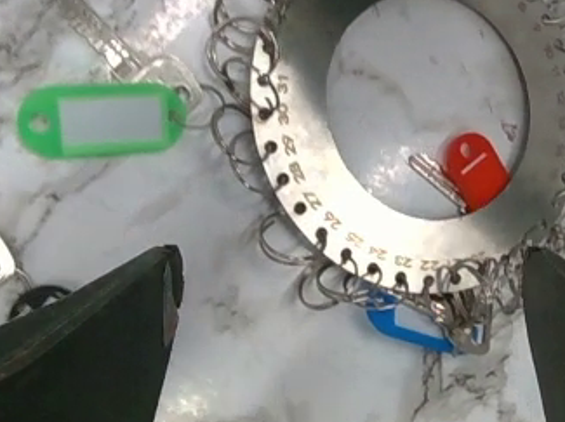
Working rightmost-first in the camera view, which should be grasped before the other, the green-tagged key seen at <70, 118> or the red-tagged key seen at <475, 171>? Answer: The red-tagged key.
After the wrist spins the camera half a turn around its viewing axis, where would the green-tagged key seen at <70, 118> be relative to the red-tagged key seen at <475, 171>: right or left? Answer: Right.
